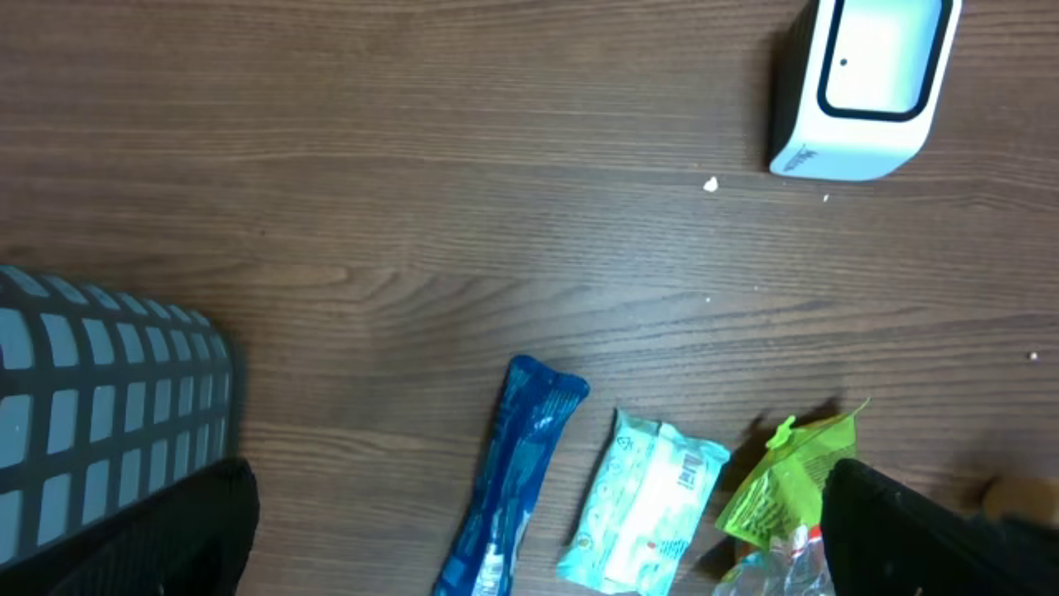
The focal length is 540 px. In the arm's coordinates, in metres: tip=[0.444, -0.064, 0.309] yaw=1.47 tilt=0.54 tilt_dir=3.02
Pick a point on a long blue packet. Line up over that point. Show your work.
Long blue packet: pixel (546, 394)
Where the gripper would land: (524, 381)
Gap right in the image: about 0.016 m
Gap up in the image: about -0.008 m
Image right, in the arm's axes = (cos(yaw), sin(yaw)) = (cos(1.47), sin(1.47)) = (0.101, 0.995)
Image up, in the arm's axes = (-sin(yaw), cos(yaw)) = (-0.995, 0.101)
Move = gap right * image right + gap up * image up = 0.016 * (0.101, 0.995) + (-0.008) * (-0.995, 0.101) = (0.010, 0.015) m
New position = tip + move = (0.444, -0.064) + (0.010, 0.015) = (0.454, -0.049) m
Distance to move = sqrt(0.010^2 + 0.015^2) = 0.018 m
Lined up before moving (within 0.02 m)? 0.018 < 0.02, so yes
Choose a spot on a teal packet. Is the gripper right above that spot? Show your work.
Teal packet: pixel (659, 469)
Where the gripper would land: (524, 381)
Gap right in the image: about 0.094 m
Gap up in the image: about -0.060 m
Image right, in the arm's axes = (cos(yaw), sin(yaw)) = (cos(1.47), sin(1.47)) = (0.101, 0.995)
Image up, in the arm's axes = (-sin(yaw), cos(yaw)) = (-0.995, 0.101)
Move = gap right * image right + gap up * image up = 0.094 * (0.101, 0.995) + (-0.060) * (-0.995, 0.101) = (0.069, 0.087) m
New position = tip + move = (0.444, -0.064) + (0.069, 0.087) = (0.513, 0.023) m
Distance to move = sqrt(0.069^2 + 0.087^2) = 0.111 m
Lined up (within 0.02 m)? 0.111 >= 0.02, so no
